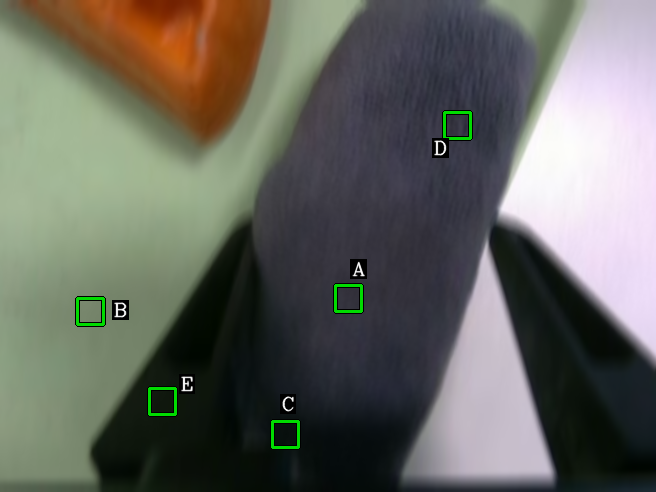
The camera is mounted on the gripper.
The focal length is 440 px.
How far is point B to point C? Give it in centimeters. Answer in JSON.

{"value_cm": 7.5}

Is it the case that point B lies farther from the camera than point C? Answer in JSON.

{"value": true}

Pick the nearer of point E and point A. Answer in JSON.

{"value": "point E"}

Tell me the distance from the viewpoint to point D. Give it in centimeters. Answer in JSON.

{"value_cm": 10.1}

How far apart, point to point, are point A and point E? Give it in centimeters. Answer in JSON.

{"value_cm": 4.4}

